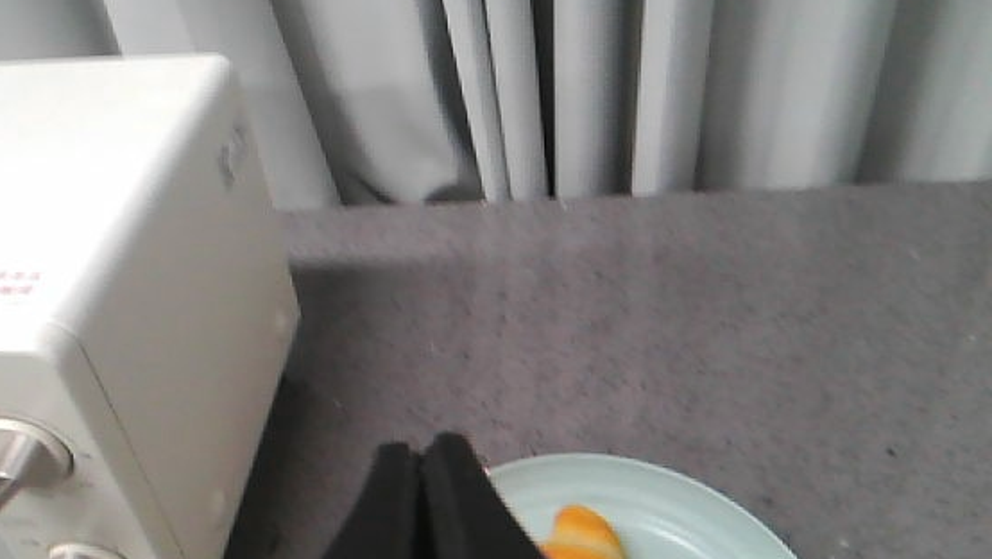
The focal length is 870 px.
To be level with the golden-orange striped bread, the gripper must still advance 22.7 cm.
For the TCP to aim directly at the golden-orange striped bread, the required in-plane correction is 7.4 cm to the right and 18.8 cm down.
